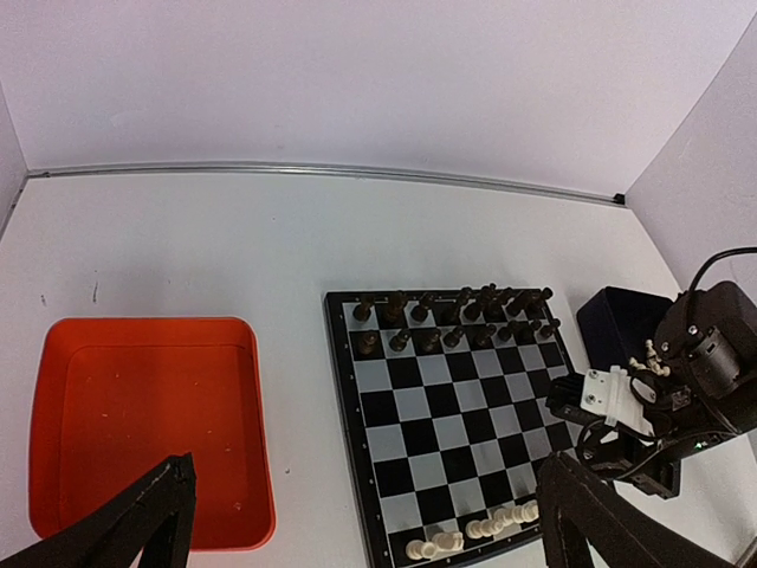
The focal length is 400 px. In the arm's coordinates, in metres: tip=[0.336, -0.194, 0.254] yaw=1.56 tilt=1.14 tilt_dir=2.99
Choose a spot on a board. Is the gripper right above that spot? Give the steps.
Board: at (451, 428)
Where the gripper would land: (279, 527)
Gap right in the picture ≈ 0.148 m
Gap up in the picture ≈ 0.094 m
Picture right, in the arm's axes = (cos(yaw), sin(yaw)) = (cos(1.56), sin(1.56)) = (0.011, 1.000)
Picture up, in the arm's axes = (-sin(yaw), cos(yaw)) = (-1.000, 0.011)
Move = gap right * picture right + gap up * picture up = 0.148 * (0.011, 1.000) + 0.094 * (-1.000, 0.011) = (-0.092, 0.149) m
Target = tip + move = (0.336, -0.194) + (-0.092, 0.149) = (0.244, -0.045) m
Length of the move = sqrt((-0.092)^2 + 0.149^2) = 0.175 m
Lined up (within 0.02 m)? 0.175 >= 0.02, so no
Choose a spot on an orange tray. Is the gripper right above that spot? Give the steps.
Orange tray: at (133, 393)
Where the gripper would land: (279, 527)
Gap right in the picture ≈ -0.143 m
Gap up in the picture ≈ 0.093 m
Picture right, in the arm's axes = (cos(yaw), sin(yaw)) = (cos(1.56), sin(1.56)) = (0.011, 1.000)
Picture up, in the arm's axes = (-sin(yaw), cos(yaw)) = (-1.000, 0.011)
Move = gap right * picture right + gap up * picture up = -0.143 * (0.011, 1.000) + 0.093 * (-1.000, 0.011) = (-0.095, -0.142) m
Target = tip + move = (0.336, -0.194) + (-0.095, -0.142) = (0.241, -0.336) m
Length of the move = sqrt((-0.095)^2 + (-0.142)^2) = 0.171 m
Lined up (within 0.02 m)? 0.171 >= 0.02, so no
